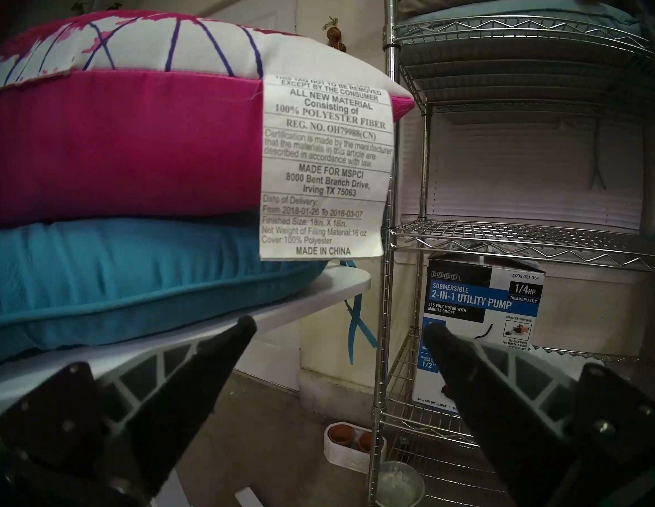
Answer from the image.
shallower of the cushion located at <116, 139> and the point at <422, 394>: the cushion located at <116, 139>
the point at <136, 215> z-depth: 19.4 centimetres
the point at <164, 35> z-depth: 12.0 centimetres
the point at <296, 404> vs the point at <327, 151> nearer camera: the point at <327, 151>
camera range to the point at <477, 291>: 47.0 centimetres
